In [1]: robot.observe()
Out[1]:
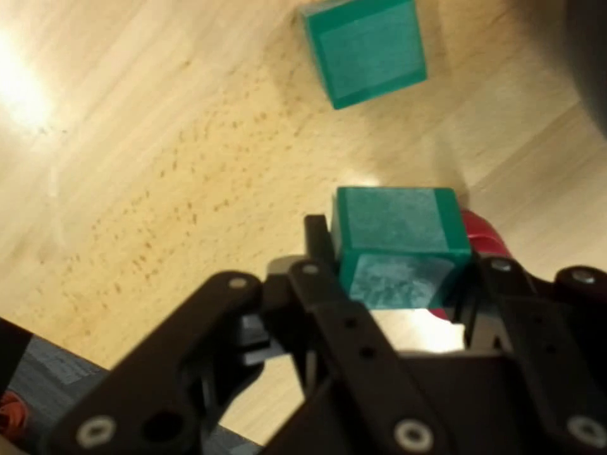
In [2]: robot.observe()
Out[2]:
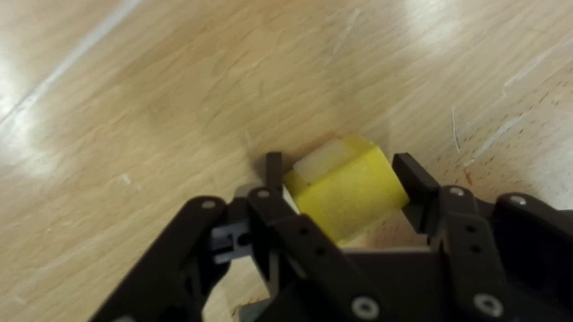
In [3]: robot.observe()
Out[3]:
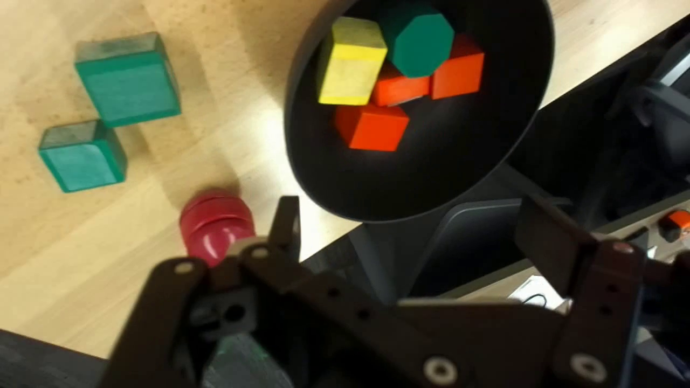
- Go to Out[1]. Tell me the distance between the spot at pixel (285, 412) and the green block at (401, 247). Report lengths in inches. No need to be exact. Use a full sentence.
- The actual distance between the spot at pixel (285, 412) and the green block at (401, 247) is close to 9 inches.
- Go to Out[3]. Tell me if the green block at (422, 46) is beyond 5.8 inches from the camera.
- yes
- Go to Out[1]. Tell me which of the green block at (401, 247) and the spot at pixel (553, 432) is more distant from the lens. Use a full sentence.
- Comparing how far the green block at (401, 247) and the spot at pixel (553, 432) are from the camera, the farther is the green block at (401, 247).
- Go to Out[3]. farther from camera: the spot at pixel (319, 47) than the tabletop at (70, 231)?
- no
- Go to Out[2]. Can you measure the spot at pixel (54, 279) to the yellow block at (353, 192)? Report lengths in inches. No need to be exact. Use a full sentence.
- The Euclidean distance from the spot at pixel (54, 279) to the yellow block at (353, 192) measures 6 inches.
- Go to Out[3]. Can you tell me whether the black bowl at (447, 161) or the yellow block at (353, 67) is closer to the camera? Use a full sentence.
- Comparing how far the black bowl at (447, 161) and the yellow block at (353, 67) are from the camera, the nearer is the yellow block.
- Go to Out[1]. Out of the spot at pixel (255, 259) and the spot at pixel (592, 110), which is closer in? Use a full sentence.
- Between the spot at pixel (255, 259) and the spot at pixel (592, 110), the lens is nearest to the spot at pixel (592, 110).
